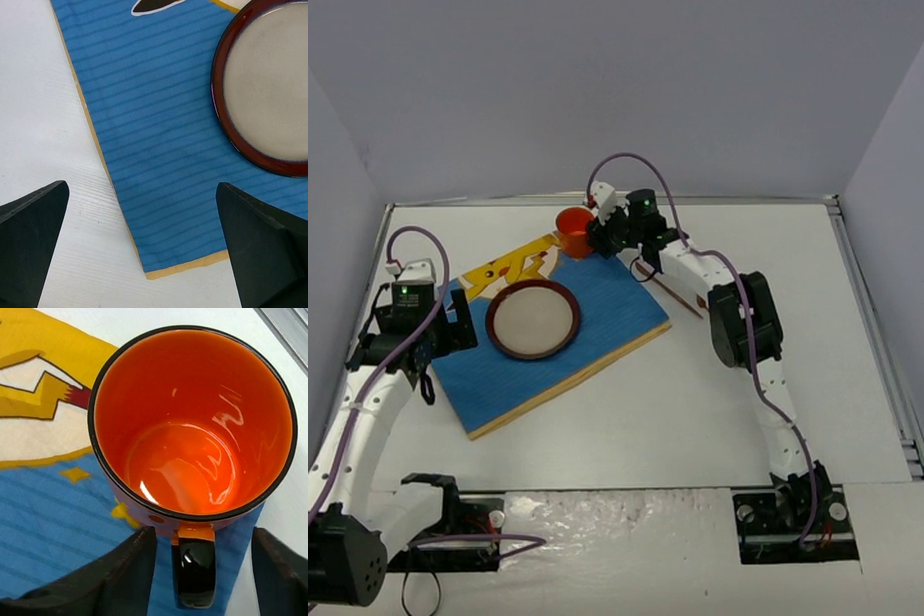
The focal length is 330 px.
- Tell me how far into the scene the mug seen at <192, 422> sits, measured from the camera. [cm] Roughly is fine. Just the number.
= 18
